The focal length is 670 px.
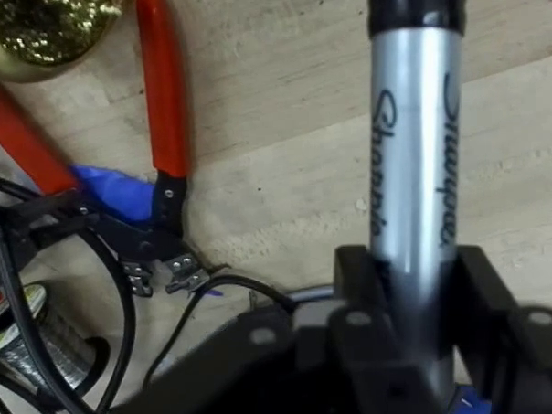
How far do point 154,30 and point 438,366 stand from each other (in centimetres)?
18.4

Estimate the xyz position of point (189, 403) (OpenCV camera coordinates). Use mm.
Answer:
(-13, 29, 100)

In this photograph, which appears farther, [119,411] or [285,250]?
[285,250]

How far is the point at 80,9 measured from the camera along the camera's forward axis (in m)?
0.238

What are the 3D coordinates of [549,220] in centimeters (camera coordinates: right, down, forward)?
(13.7, 0.7, 33.2)

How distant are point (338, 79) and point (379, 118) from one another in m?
0.145

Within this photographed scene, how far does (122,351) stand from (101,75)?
16.8 centimetres

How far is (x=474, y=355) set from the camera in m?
0.145

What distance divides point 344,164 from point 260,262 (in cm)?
7.9

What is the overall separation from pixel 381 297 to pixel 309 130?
0.183 meters

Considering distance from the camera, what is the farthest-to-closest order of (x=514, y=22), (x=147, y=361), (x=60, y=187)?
(x=147, y=361) → (x=60, y=187) → (x=514, y=22)

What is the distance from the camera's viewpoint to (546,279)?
35.6 centimetres

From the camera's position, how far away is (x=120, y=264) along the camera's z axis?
366 mm

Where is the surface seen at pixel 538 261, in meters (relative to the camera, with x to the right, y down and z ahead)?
(0.138, 0.029, 0.349)

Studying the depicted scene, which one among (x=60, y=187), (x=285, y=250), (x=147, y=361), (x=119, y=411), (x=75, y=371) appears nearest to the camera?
(x=119, y=411)

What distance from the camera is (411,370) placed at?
102 millimetres

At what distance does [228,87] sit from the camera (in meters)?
0.303

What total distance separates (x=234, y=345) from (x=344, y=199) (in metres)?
0.225

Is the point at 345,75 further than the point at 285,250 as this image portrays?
No

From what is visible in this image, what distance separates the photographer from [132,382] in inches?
17.11

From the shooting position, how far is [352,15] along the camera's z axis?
0.278 meters

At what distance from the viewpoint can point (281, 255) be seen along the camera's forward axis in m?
0.361
